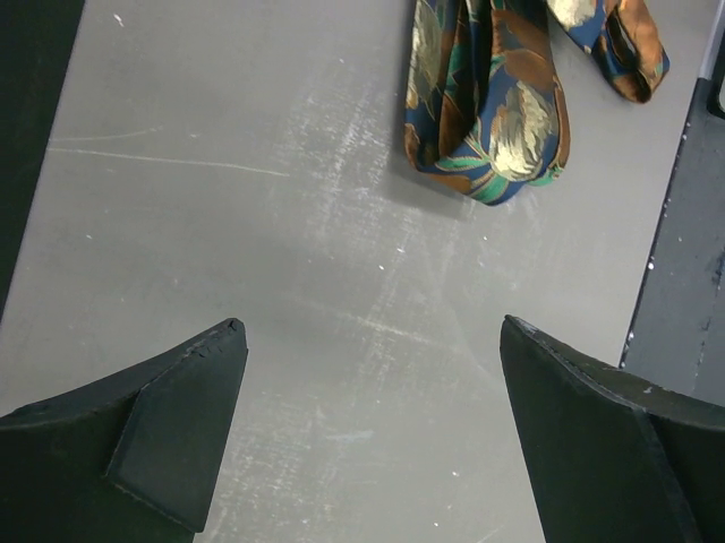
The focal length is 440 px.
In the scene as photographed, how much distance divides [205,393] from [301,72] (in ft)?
0.683

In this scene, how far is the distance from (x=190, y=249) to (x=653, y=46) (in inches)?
12.64

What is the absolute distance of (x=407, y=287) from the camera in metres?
0.277

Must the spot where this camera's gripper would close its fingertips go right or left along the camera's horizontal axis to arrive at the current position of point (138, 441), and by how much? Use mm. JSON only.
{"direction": "left", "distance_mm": 44}

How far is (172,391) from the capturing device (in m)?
0.096

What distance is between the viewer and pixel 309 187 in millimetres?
261

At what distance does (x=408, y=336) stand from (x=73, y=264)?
19.2 centimetres

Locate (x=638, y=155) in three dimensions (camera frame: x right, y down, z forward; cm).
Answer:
(19.7, -8.5, 32.0)

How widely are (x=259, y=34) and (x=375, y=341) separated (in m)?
0.193

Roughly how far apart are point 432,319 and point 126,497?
0.718ft

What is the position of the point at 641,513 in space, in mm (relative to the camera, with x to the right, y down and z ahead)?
(44, 39, 70)

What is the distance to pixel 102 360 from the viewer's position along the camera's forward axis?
0.234m

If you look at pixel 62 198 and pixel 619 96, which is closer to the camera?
pixel 62 198

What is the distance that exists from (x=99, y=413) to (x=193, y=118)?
0.211 meters

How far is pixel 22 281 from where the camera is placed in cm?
22.5

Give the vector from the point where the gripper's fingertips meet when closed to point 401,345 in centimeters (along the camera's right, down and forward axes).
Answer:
(2.0, 2.7, 12.6)

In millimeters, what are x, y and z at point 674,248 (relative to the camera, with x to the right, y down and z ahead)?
(229, -18, 327)

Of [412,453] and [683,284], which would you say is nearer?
[412,453]

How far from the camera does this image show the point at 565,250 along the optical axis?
0.305 meters

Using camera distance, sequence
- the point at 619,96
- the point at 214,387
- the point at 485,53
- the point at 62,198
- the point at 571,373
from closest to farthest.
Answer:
the point at 571,373 → the point at 214,387 → the point at 62,198 → the point at 485,53 → the point at 619,96

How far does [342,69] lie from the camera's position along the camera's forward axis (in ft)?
0.871

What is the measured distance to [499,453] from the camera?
0.293 m

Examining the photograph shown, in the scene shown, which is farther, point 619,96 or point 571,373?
point 619,96

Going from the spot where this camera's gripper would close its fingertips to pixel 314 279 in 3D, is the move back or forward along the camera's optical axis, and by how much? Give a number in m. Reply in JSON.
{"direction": "forward", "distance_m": 0.113}

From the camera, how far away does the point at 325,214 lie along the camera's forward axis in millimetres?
263

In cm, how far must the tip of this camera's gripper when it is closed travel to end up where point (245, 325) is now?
12.6

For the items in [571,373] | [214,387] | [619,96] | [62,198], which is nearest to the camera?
[571,373]
